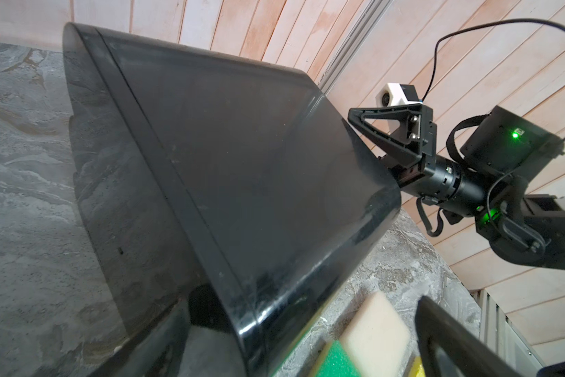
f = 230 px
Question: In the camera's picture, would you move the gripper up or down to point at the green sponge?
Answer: down

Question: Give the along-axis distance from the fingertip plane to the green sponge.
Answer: 7.6 cm

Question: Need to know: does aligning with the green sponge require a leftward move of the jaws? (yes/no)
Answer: no

